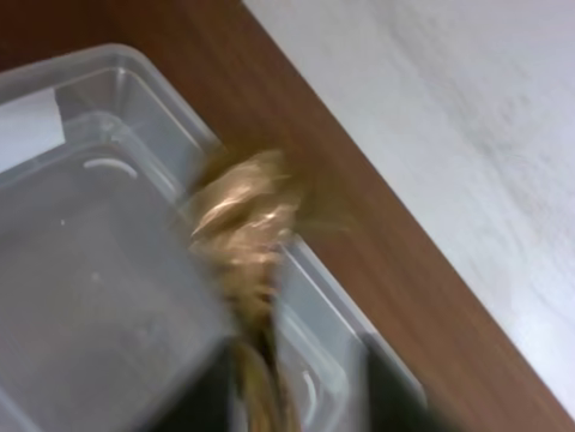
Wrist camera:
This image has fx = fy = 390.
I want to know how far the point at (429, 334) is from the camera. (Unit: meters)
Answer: 0.408 meters
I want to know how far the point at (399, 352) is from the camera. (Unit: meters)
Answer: 0.385 meters
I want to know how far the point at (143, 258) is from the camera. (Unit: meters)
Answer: 0.319 meters
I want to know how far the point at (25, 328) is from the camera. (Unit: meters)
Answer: 0.271 meters
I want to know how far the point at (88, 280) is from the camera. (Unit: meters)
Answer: 0.298 meters
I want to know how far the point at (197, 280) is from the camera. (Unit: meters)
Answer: 0.330 meters
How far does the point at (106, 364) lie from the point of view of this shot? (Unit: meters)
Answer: 0.283 meters
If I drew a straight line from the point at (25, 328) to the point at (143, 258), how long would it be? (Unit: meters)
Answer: 0.090 meters
